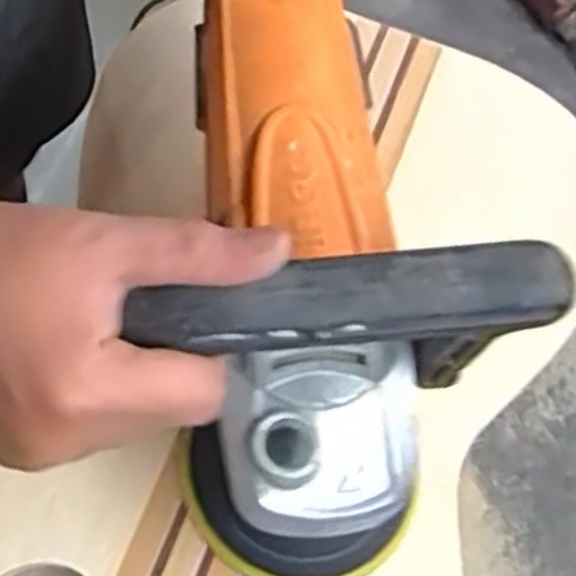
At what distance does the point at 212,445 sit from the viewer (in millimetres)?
458

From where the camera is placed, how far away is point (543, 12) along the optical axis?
641 millimetres

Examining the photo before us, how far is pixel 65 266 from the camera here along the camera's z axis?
29.3 centimetres

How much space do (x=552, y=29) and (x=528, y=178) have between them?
0.141 meters

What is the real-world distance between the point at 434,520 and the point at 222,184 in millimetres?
208

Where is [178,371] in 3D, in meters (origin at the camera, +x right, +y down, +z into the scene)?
(-0.038, 0.028, 0.295)

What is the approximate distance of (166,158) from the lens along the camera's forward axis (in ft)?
1.719

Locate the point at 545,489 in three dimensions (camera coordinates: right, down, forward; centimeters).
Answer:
(14.2, 11.3, 53.6)

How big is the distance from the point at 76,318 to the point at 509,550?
0.327m

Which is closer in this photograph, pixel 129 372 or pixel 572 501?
pixel 129 372

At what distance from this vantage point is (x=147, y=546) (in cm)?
44.6

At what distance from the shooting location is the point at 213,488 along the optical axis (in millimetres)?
452

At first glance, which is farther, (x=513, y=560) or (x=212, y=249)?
(x=513, y=560)

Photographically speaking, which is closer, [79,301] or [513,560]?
[79,301]

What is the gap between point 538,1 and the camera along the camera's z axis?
64.0 cm

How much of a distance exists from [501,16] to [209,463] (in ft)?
1.300

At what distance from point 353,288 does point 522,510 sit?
0.913 feet

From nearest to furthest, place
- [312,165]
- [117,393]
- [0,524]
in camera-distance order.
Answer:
[117,393]
[312,165]
[0,524]

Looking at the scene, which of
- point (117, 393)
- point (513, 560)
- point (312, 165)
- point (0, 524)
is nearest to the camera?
point (117, 393)

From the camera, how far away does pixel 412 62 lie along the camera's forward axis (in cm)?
58.0

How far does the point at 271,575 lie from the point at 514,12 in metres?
0.431

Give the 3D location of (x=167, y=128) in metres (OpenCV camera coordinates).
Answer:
(-0.074, -0.097, 0.524)

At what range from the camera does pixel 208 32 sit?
0.419 metres
